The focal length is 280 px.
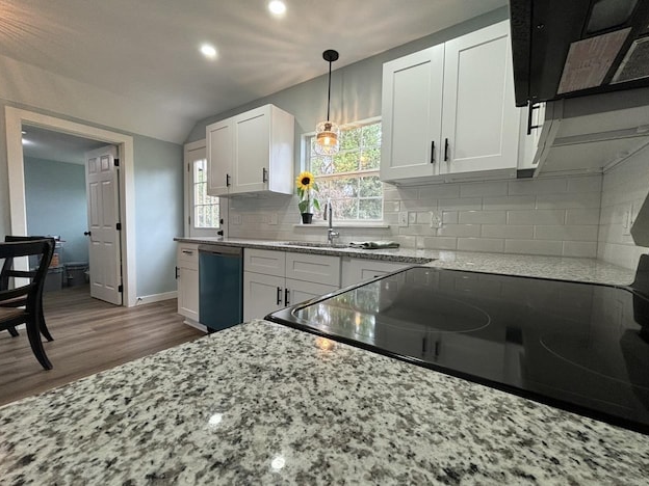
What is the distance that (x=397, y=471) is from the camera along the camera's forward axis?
0.69ft

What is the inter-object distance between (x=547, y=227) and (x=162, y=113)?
4.41m

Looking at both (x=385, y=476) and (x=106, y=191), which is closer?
(x=385, y=476)

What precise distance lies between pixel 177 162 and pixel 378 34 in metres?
3.43

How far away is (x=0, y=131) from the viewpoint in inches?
108

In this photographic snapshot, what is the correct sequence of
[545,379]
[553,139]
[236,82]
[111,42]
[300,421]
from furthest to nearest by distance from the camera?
[236,82]
[111,42]
[553,139]
[545,379]
[300,421]

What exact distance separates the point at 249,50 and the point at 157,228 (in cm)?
288

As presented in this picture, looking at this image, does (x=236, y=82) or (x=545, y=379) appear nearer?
(x=545, y=379)

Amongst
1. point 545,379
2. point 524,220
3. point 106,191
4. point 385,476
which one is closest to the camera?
point 385,476

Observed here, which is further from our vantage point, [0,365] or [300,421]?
[0,365]

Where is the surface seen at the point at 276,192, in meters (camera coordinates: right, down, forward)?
(-0.50, -0.52, 2.86)

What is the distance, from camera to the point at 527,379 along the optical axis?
35 centimetres

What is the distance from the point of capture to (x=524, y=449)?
24 cm

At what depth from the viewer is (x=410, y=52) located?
7.45ft

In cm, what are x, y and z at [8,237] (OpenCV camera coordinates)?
(-287, -5, 249)

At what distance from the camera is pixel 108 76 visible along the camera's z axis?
9.60 ft

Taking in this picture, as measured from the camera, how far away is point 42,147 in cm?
471

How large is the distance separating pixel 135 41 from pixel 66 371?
8.97ft

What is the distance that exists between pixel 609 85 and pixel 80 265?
6949 mm

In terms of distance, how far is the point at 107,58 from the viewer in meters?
2.62

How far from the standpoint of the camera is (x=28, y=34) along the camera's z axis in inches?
90.8

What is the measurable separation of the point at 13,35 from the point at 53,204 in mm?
4450

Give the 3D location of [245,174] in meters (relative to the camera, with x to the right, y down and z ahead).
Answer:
(-0.83, -0.72, 2.91)
